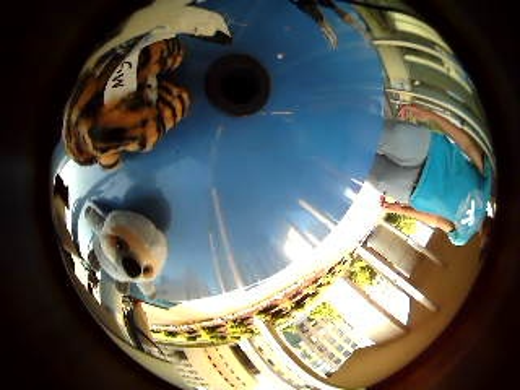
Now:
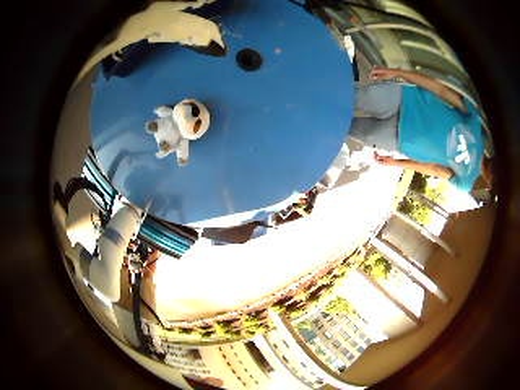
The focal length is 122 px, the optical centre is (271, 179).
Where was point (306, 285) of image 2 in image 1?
[291, 294]
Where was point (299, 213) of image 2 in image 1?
hidden
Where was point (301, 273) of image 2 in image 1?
[287, 283]
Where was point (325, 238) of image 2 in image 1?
[312, 251]
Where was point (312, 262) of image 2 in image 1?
[298, 274]
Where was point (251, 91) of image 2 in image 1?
[241, 164]
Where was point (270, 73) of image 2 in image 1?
[286, 118]
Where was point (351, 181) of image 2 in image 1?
hidden
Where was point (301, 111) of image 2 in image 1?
[322, 179]
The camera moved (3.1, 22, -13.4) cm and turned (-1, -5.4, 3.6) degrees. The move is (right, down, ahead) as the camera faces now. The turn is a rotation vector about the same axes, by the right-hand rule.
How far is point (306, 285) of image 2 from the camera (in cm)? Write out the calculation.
Same point in image 1: (291, 294)
Lens distortion: too large to triangulate
Estimated depth ≈ 368.9 cm
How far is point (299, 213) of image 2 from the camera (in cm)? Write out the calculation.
Same point in image 1: hidden, so can't triangulate
Estimated depth ≈ 134.0 cm
